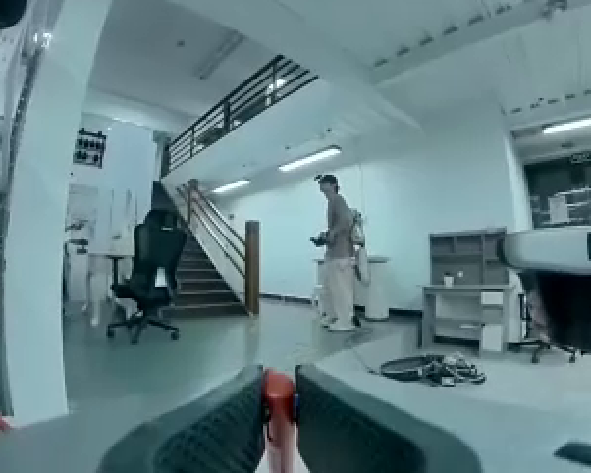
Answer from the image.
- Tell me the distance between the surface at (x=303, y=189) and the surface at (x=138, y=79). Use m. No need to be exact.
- About 4.99 m
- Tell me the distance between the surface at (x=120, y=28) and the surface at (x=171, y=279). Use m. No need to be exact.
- About 5.19 m
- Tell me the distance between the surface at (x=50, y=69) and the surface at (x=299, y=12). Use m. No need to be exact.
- About 1.86 m
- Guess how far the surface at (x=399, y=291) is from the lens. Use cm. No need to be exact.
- About 368 cm
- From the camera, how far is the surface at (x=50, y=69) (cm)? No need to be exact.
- About 90 cm
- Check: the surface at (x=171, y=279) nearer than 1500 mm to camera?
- No
